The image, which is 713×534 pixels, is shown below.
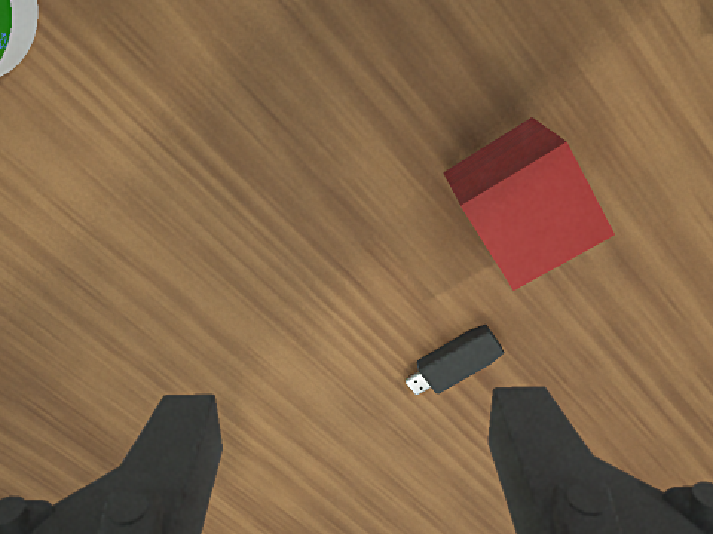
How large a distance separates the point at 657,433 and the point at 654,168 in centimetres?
10.8

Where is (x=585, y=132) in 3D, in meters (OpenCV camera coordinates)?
(0.070, -0.041, 0.186)

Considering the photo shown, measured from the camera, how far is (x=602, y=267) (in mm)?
206

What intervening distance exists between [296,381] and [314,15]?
125mm

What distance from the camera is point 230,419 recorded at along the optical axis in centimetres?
22.9

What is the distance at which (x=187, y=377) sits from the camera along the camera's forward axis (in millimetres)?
221

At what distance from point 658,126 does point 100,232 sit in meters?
0.178

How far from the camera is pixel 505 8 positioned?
0.170 meters

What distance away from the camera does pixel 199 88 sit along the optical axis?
0.177m

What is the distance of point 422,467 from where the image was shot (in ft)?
0.794

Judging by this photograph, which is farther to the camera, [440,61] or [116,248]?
[116,248]

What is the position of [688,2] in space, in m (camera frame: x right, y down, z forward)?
(0.092, -0.074, 0.171)

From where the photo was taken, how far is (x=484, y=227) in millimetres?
165

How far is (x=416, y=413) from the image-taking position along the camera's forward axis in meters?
0.230

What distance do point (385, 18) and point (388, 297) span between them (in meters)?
0.089

